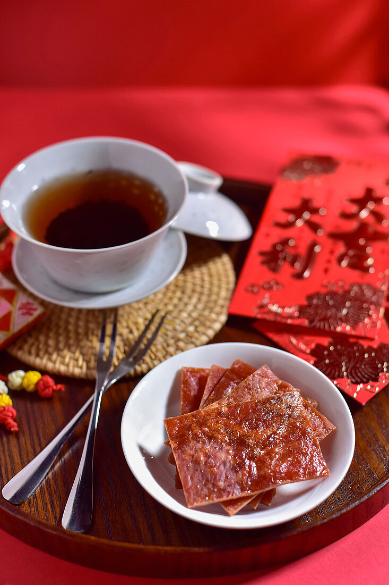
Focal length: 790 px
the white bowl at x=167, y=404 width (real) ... 4.6 inches
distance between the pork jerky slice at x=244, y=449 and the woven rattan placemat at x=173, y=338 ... 4.3 inches
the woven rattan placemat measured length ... 5.4 inches
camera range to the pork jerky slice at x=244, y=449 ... 15.1 inches
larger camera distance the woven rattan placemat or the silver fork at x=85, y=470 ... the woven rattan placemat
